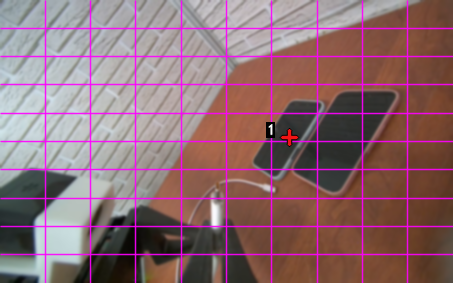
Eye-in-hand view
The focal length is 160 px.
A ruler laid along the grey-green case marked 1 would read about 155 mm.
